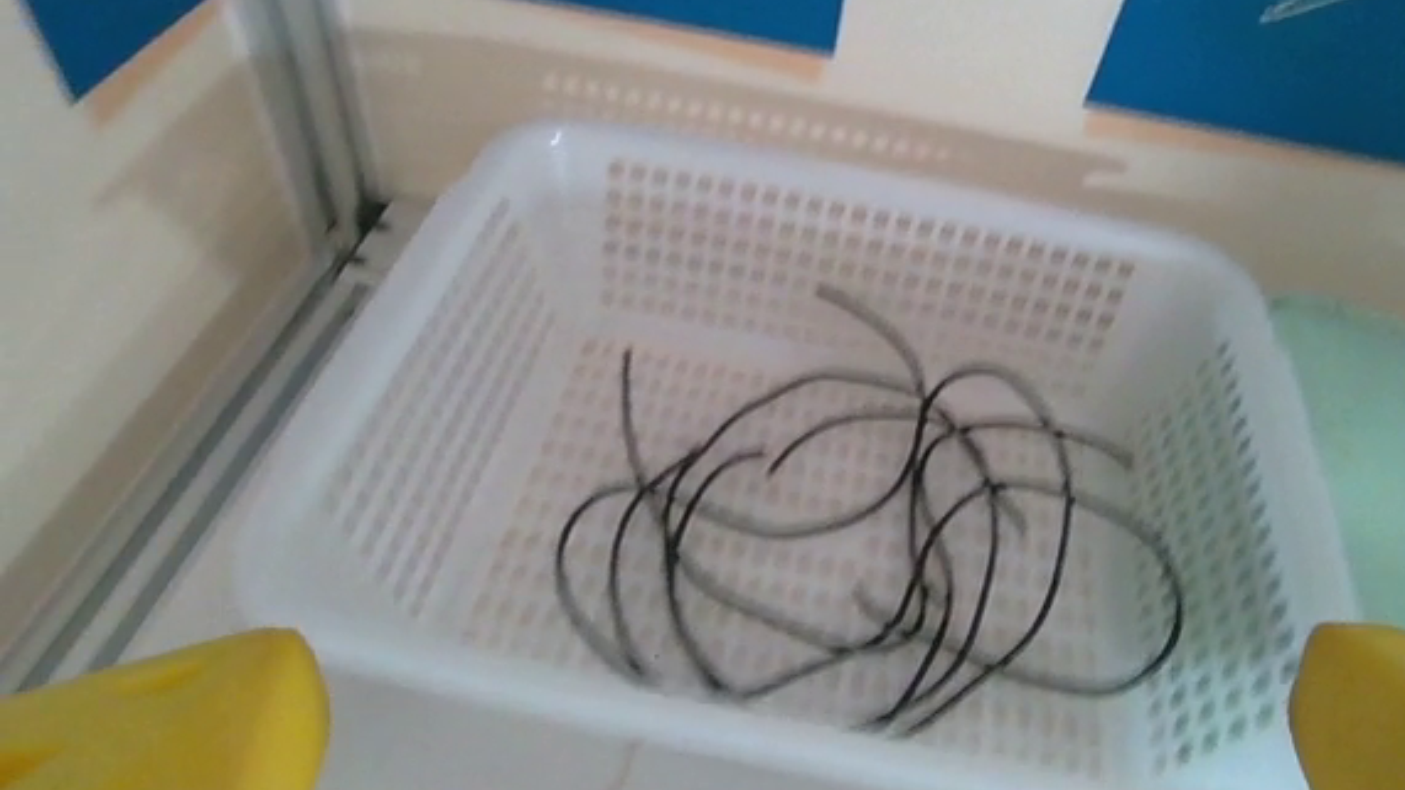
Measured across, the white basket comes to 36 cm.
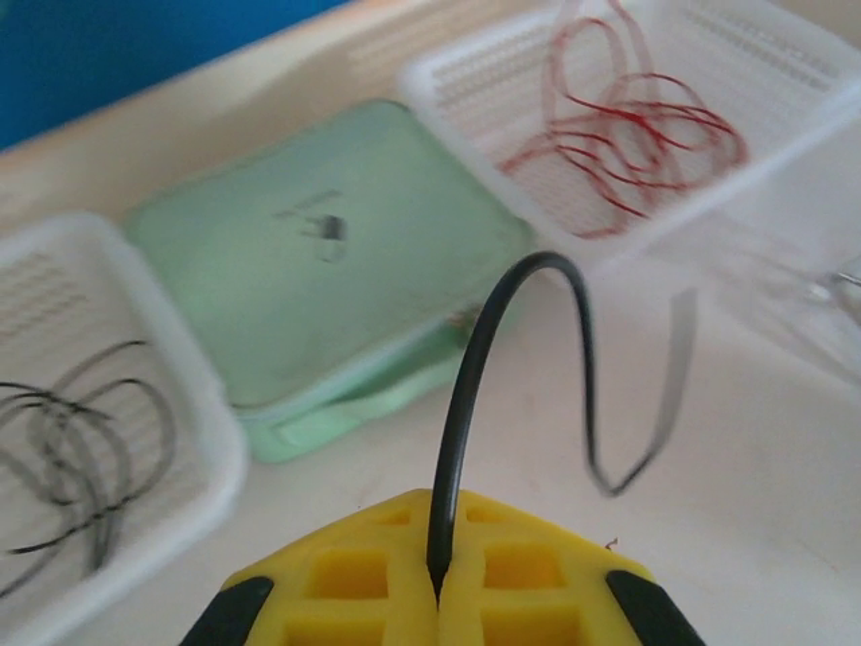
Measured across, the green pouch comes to 22 cm.
